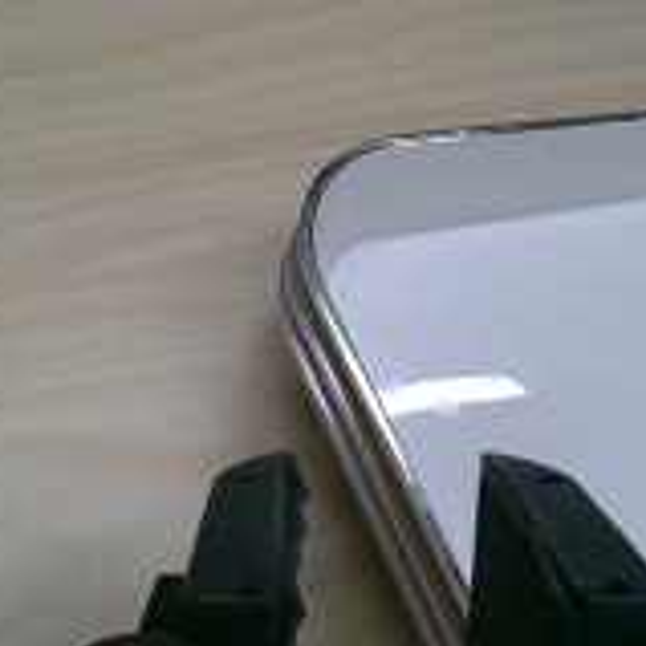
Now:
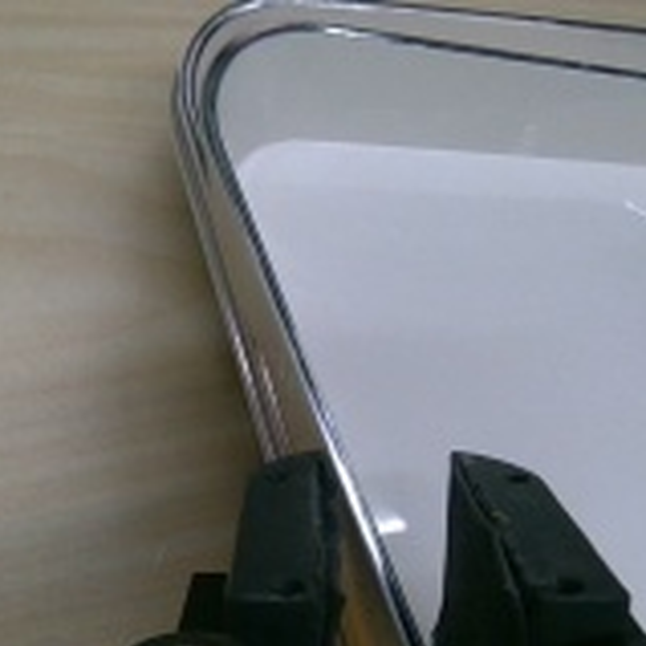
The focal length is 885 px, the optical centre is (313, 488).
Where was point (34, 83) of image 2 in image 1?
[175, 292]
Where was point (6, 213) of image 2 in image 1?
[168, 432]
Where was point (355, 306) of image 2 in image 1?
hidden
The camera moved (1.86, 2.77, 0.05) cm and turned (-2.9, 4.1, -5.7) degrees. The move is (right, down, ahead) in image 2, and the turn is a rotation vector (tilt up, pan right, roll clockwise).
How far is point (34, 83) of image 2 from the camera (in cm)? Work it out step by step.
Same point in image 1: (175, 292)
Lens distortion: small
Without the rotation = (175, 292) rotated by (2.9, -4.1, 5.7) degrees = (130, 225)
Disparity in y = 225 - 83 = 142 px
Pixels from centre = 225 - 488 = -263 px
Depth = (focal length × move down - pixels from centre × move ahead) / disparity = (885 × 2.77 - (-263) × 0.05) / 142 = (2451.45 - (-13.15)) / 142 = 2464.6 / 142 = 17.4 cm
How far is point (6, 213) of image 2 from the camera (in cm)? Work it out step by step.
Same point in image 1: (168, 432)
Lens distortion: small
Without the rotation = (168, 432) rotated by (2.9, -4.1, 5.7) degrees = (110, 368)
Disparity in y = 368 - 213 = 155 px
Pixels from centre = 368 - 488 = -120 px
Depth = (focal length × move down - pixels from centre × move ahead) / disparity = (885 × 2.77 - (-120) × 0.05) / 155 = (2451.45 - (-6)) / 155 = 2457.45 / 155 = 15.9 cm
